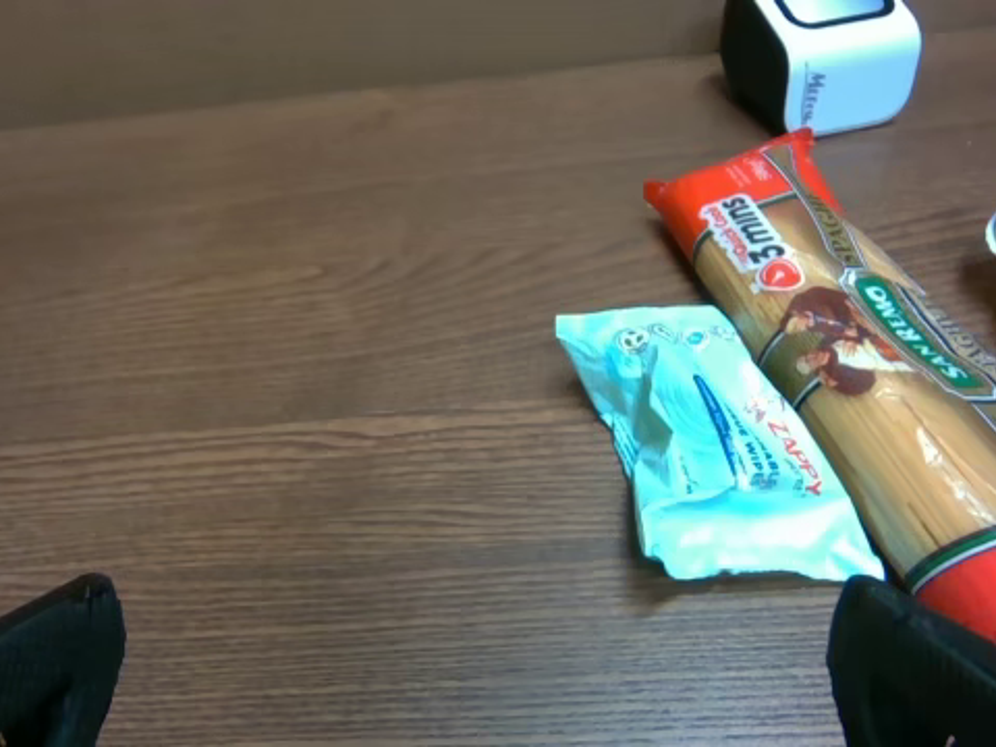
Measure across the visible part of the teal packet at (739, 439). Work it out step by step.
Actual size ≈ 6.7 cm
Edge pixels: (632, 481), (798, 416)
Apparent size = √((798 − 632)² + (481 − 416)²) = 178 px
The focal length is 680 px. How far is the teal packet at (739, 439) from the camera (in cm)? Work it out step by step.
Depth = focal length × actual size / apparent size = 680 × 6.7 / 178 = 25.6 cm
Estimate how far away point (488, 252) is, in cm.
39.4
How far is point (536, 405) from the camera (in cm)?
30.6
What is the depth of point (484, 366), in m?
0.328
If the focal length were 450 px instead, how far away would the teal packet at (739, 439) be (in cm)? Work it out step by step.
Depth = focal length × actual size / apparent size = 450 × 6.7 / 178 = 16.9 cm
